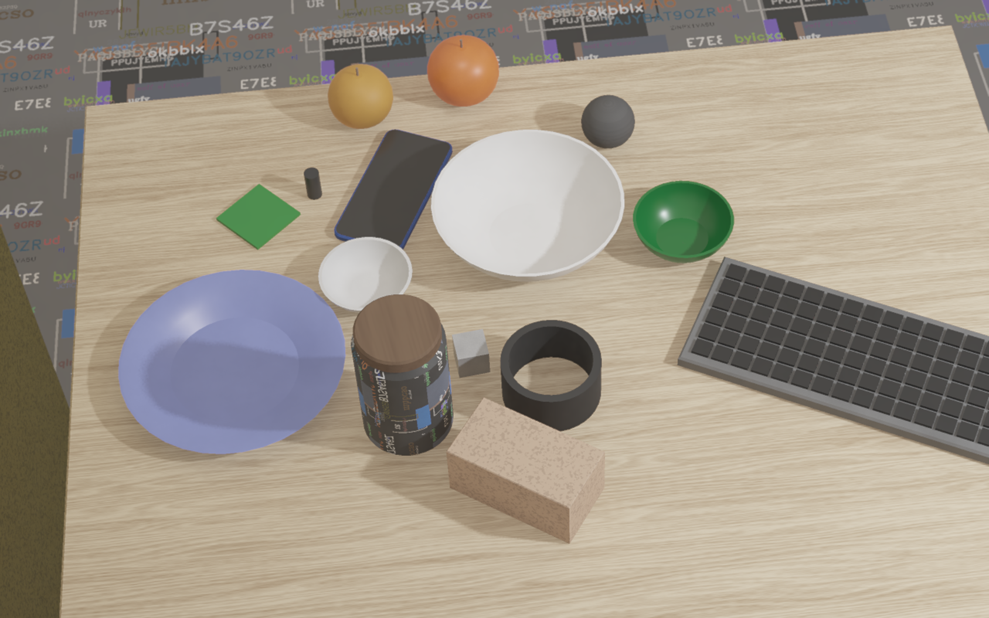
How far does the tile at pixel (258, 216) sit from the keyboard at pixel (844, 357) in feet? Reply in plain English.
The distance from the keyboard at pixel (844, 357) to the tile at pixel (258, 216) is 1.9 ft.
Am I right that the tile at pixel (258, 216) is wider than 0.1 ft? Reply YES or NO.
YES
